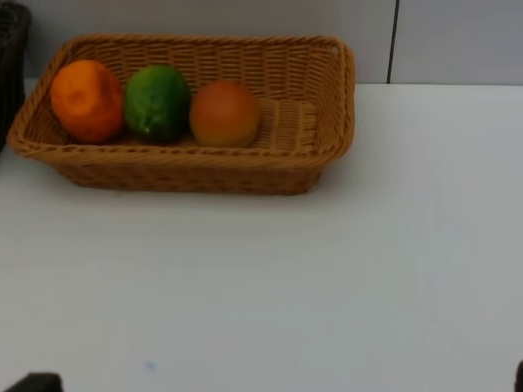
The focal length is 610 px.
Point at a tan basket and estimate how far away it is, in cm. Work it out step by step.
Position in the image: (201, 175)
Edges: (18, 112), (354, 116)
Apparent span = √((354 − 18)² + (116 − 112)²) = 336 px
Actual span ≈ 29.1 cm
Distance from the camera = focal length × actual span / apparent span = 610 × 29.1 / 336 = 52.8 cm
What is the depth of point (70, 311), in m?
0.471
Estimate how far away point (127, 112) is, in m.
0.566
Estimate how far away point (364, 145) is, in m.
0.592
